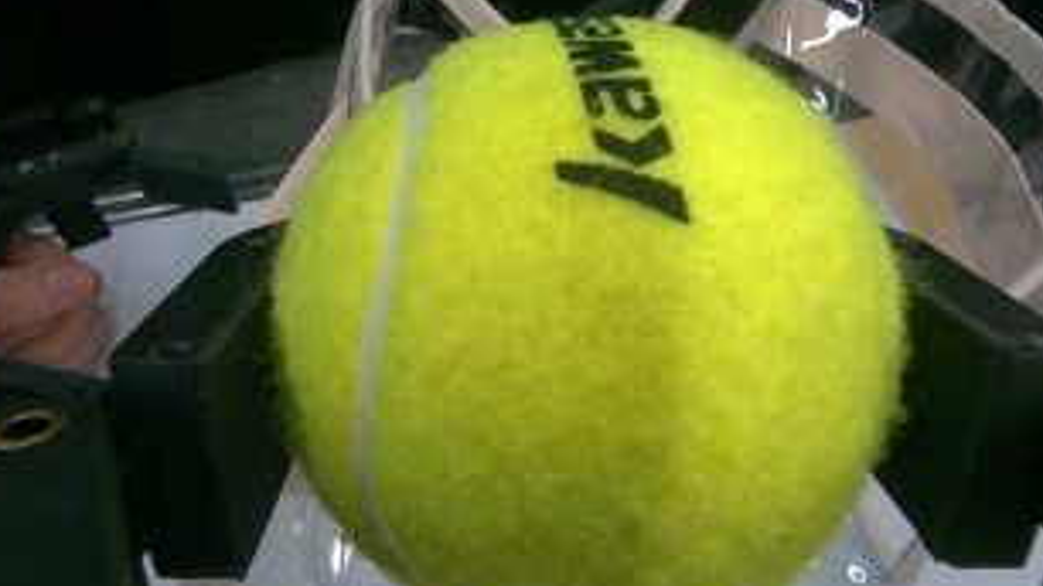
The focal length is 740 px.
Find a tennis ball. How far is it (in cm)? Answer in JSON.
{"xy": [587, 284], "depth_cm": 6.2}
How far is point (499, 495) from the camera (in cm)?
6.5
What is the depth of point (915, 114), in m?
0.28
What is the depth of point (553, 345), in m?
0.06
